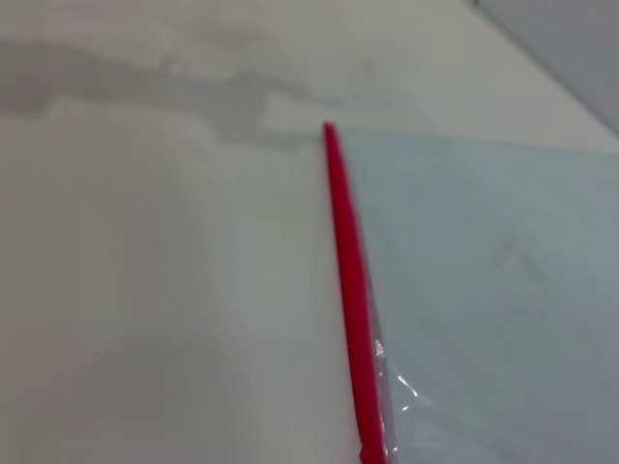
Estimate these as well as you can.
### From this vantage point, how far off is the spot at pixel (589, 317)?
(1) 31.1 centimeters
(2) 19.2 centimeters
1

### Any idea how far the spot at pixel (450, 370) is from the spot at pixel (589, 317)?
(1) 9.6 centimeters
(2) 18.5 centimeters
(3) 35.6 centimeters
1

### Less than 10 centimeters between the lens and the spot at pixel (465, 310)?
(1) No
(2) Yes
1

